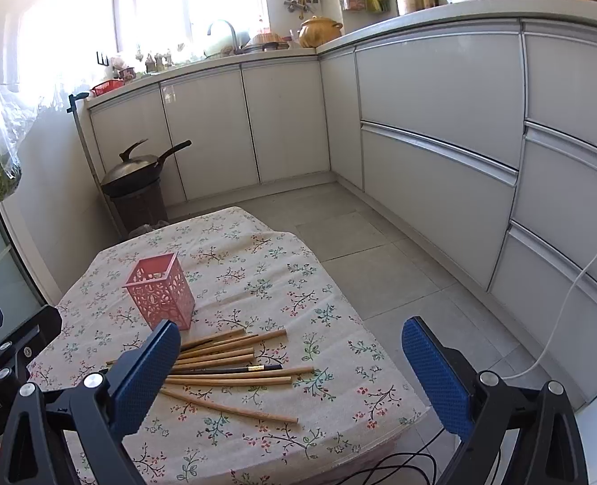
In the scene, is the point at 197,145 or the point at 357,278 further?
the point at 197,145

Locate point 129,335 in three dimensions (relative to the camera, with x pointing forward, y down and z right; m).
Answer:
(0.377, 0.155, -0.282)

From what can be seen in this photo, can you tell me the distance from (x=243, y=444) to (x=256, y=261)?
34.6 cm

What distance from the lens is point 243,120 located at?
4.098 ft

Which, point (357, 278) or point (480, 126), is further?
point (357, 278)

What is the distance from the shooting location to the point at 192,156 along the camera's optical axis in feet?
4.14

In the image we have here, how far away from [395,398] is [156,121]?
139.2cm

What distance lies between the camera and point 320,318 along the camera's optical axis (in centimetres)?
37.9

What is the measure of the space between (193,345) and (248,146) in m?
1.17

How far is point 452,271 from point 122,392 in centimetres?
89.7

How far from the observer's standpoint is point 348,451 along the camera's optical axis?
0.22m

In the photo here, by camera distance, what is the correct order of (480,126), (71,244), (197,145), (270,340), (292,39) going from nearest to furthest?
(270,340)
(480,126)
(71,244)
(197,145)
(292,39)

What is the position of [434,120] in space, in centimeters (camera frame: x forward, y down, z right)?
(62.7, -32.8, 36.9)

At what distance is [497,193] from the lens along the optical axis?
1.629 feet

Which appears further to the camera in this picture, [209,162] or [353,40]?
[209,162]

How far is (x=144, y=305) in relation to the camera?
0.35 meters

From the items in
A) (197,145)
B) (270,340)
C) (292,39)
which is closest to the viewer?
(270,340)

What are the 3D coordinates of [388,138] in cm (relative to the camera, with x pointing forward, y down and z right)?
(87.8, -36.1, 31.4)

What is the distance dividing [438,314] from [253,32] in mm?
1917

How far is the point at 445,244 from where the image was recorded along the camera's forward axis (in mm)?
738

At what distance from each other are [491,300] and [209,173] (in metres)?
1.33

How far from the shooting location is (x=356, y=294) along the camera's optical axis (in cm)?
79.0

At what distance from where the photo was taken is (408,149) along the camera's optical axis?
0.79 metres
